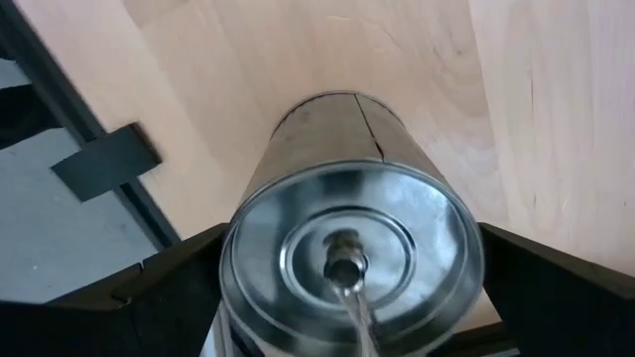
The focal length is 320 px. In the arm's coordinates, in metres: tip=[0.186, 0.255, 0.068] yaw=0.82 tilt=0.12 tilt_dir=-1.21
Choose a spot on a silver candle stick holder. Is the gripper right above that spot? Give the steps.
Silver candle stick holder: at (346, 247)
Where the gripper would land: (351, 235)
Gap right in the picture ~ -0.002 m
Gap up in the picture ~ 0.011 m (measured in the arm's xy plane; from this camera angle, the point appears below the landing spot)
Picture right, in the arm's axes = (cos(yaw), sin(yaw)) = (cos(0.82), sin(0.82)) = (0.682, 0.731)
Picture up, in the arm's axes = (-sin(yaw), cos(yaw)) = (-0.731, 0.682)
Move = gap right * picture right + gap up * picture up = -0.002 * (0.682, 0.731) + 0.011 * (-0.731, 0.682) = (-0.009, 0.006) m
Target = tip + move = (0.186, 0.255) + (-0.009, 0.006) = (0.177, 0.261) m
Length of the move = sqrt((-0.009)**2 + 0.006**2) = 0.011 m
Lined up (within 0.02 m)? 0.011 < 0.02, so yes
